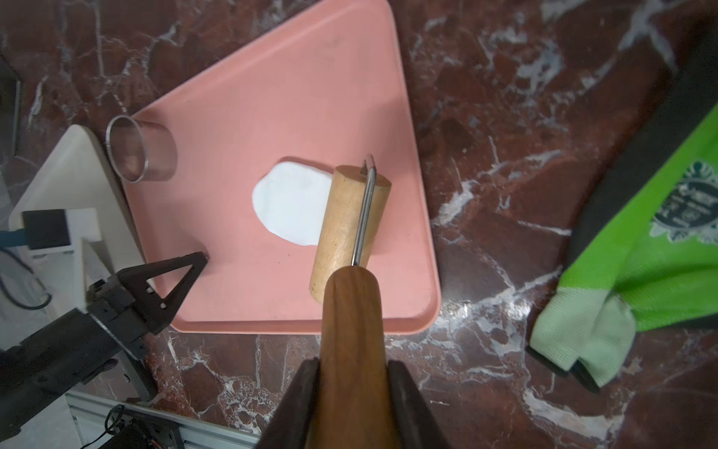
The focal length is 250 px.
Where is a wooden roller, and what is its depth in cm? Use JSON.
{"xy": [335, 248], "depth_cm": 16.7}
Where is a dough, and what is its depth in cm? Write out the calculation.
Pixel: (290, 195)
Endpoints: (281, 237), (297, 163)
Size in the image = √((297 - 281)² + (237 - 163)²) = 76 px
True size ≈ 7.5 cm
Depth = focal length × true size / size in the image = 250 × 7.5 / 76 = 24.7 cm
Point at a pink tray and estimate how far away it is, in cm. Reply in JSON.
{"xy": [305, 97], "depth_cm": 23.4}
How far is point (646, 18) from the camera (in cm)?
14.9
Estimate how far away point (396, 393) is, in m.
0.067
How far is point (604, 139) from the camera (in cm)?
16.6
